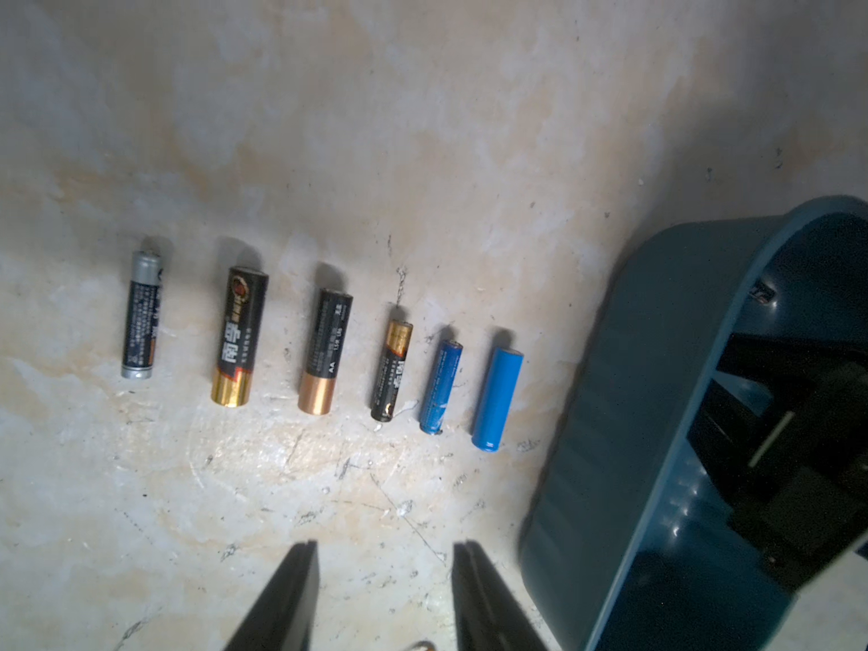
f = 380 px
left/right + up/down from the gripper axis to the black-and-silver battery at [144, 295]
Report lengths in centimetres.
It's 8.6 centimetres to the left and 4.2 centimetres up in the gripper's frame.
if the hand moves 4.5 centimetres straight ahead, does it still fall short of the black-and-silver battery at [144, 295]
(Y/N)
Y
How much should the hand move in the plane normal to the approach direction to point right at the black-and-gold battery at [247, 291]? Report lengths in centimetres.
To line the gripper up with the black-and-gold battery at [247, 291] in its own frame, it should move 5.3 centimetres to the left and 4.2 centimetres up.
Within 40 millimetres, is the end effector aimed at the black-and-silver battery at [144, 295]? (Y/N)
N
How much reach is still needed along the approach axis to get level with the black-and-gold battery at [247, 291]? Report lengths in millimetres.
Around 67 millimetres forward.
